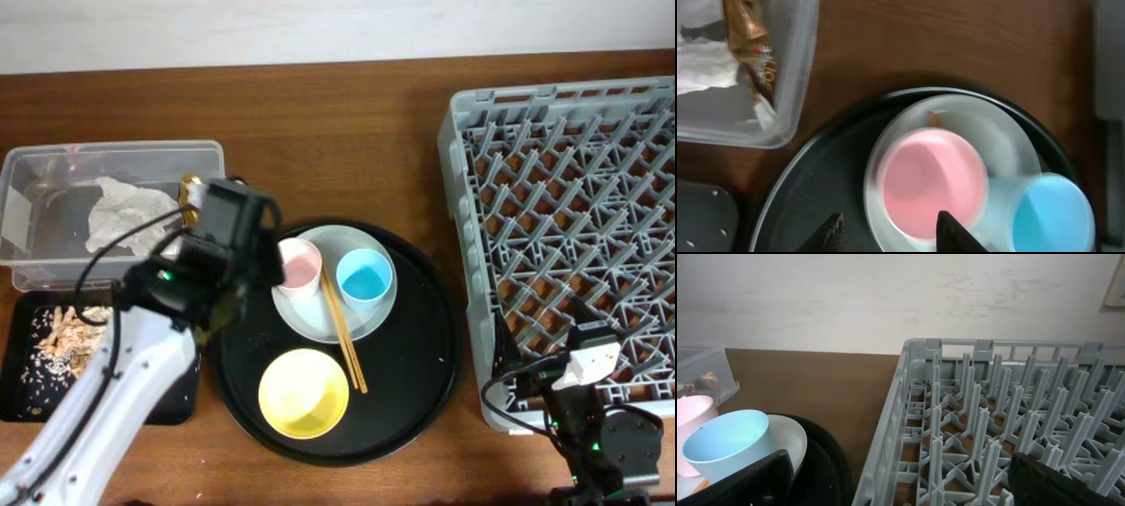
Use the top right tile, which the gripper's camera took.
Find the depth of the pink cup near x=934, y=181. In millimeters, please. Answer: 258mm.
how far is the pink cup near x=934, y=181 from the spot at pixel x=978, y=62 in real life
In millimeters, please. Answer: 147mm.
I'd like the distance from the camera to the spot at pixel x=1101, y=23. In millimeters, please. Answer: 346mm.
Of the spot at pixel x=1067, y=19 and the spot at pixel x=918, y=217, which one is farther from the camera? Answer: The spot at pixel x=1067, y=19.
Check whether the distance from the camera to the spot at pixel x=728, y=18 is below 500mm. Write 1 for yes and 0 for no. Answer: 1
